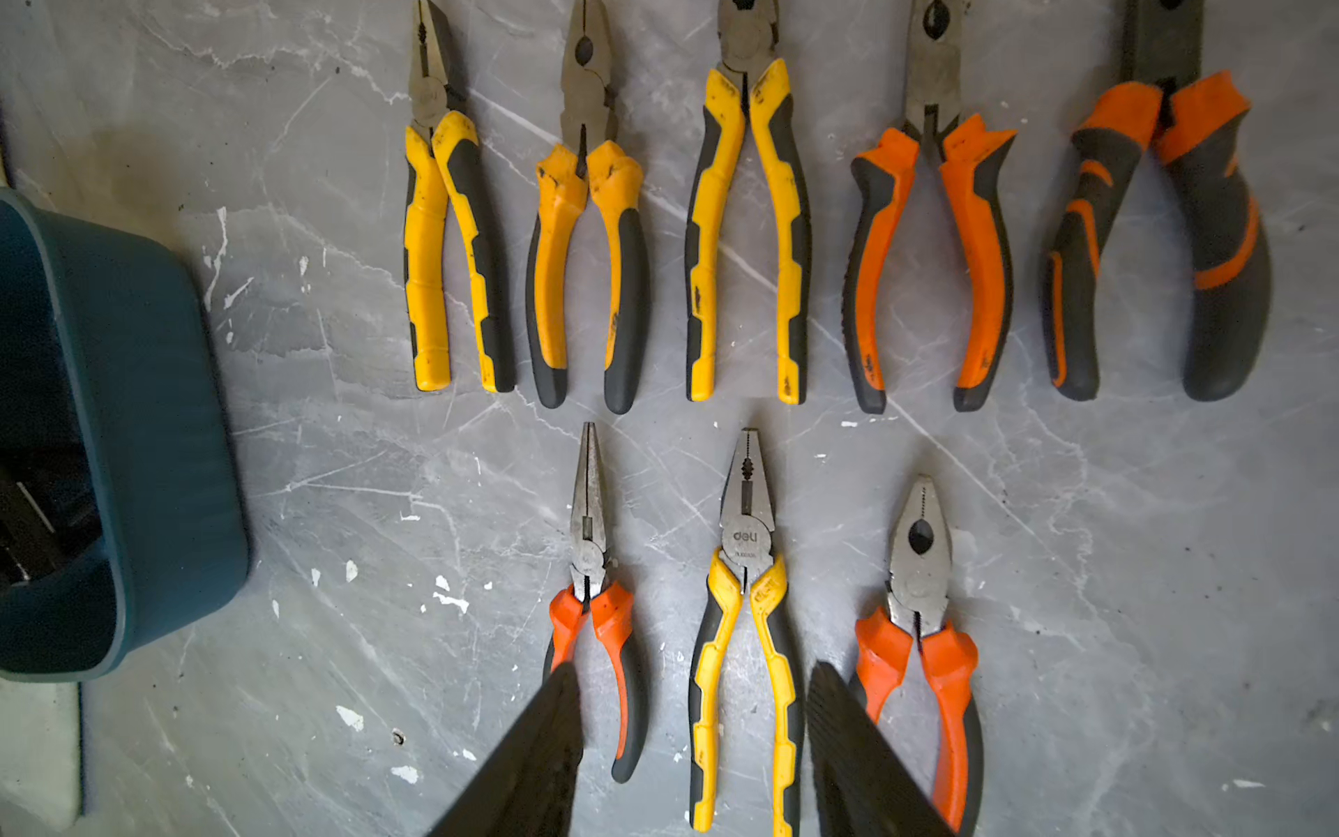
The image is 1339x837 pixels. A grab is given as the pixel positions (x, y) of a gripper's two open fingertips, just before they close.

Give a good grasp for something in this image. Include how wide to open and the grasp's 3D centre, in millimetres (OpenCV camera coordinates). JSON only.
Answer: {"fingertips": [[545, 606], [651, 598]], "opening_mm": 59, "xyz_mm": [-43, 84, 233]}

